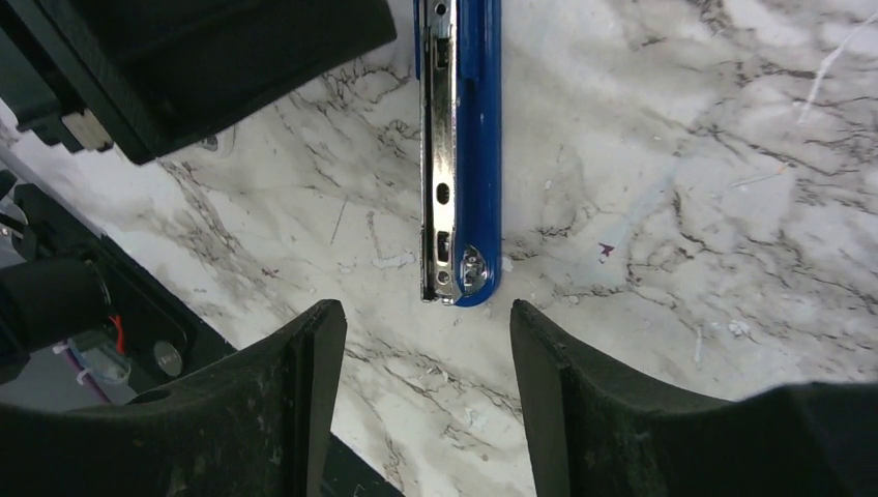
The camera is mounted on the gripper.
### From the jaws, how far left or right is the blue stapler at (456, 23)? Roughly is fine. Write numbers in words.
one centimetre to the right

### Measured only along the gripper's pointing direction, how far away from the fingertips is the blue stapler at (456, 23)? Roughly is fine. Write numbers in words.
nine centimetres

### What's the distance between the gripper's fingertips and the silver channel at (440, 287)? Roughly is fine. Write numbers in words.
five centimetres

